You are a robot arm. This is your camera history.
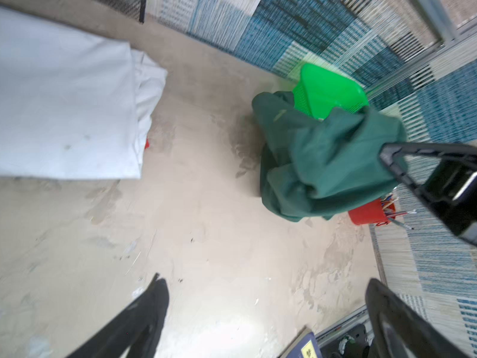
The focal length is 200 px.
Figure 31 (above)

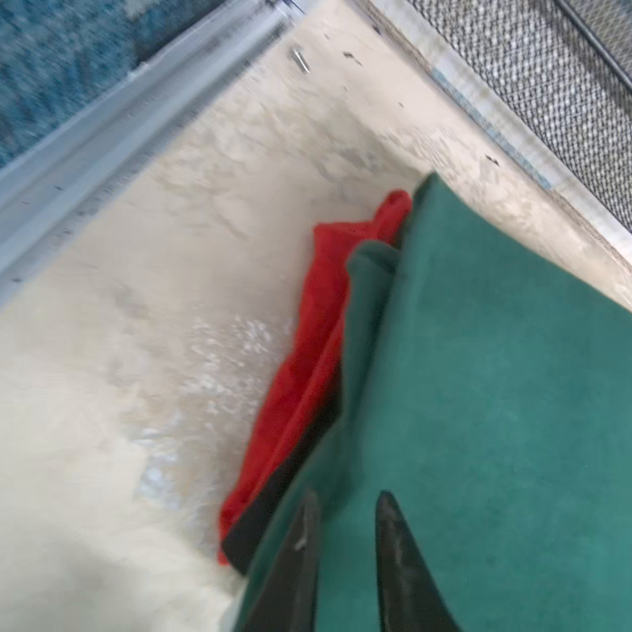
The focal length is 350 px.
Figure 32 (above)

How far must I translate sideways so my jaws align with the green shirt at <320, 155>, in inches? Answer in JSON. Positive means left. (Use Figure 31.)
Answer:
{"left_in": -2.4}
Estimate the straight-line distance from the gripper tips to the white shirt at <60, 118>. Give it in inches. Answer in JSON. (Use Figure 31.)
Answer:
{"answer_in": 13.6}
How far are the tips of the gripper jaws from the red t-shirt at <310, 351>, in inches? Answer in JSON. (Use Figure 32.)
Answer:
{"answer_in": 3.7}
